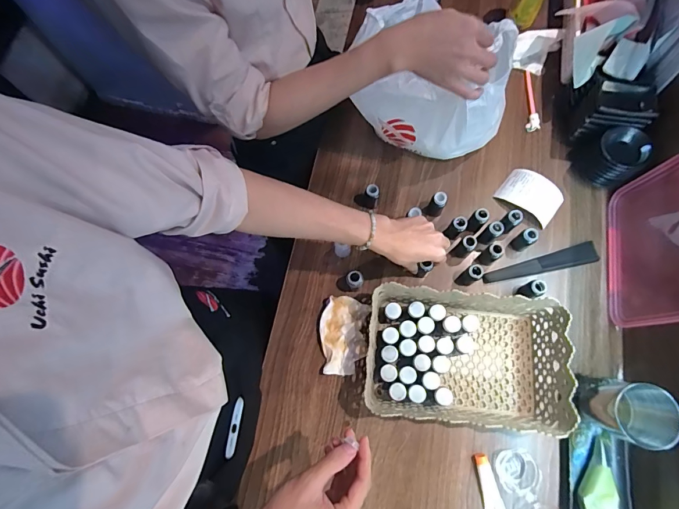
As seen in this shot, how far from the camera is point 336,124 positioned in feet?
2.52

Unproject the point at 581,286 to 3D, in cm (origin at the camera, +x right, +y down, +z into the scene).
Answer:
(43.6, 5.7, 66.8)

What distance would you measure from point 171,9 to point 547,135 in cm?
70.8

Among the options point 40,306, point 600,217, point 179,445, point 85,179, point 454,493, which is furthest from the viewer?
point 600,217

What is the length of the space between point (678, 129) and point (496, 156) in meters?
0.28

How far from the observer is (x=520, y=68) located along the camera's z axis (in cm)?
80.7

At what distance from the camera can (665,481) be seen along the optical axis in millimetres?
522

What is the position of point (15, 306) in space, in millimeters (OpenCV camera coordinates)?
(-202, 32, 231)

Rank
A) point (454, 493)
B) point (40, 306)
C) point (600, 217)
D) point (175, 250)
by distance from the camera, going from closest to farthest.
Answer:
point (40, 306), point (454, 493), point (600, 217), point (175, 250)

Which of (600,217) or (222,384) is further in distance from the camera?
(600,217)

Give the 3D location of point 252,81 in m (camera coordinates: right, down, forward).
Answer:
(-0.120, -0.239, 0.511)

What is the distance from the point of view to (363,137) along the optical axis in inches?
29.82

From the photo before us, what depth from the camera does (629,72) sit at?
69.0 cm

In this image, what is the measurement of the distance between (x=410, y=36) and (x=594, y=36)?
47.4 cm

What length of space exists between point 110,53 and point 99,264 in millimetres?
1431

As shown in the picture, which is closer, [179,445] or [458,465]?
[179,445]

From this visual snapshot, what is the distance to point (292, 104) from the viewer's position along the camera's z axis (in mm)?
523

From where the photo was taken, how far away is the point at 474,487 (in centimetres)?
57.0

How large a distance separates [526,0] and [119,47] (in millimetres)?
1314

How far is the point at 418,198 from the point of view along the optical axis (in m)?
0.73

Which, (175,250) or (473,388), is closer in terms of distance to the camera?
(473,388)

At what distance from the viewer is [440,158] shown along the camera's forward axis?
0.75 metres

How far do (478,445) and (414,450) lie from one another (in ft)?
0.33
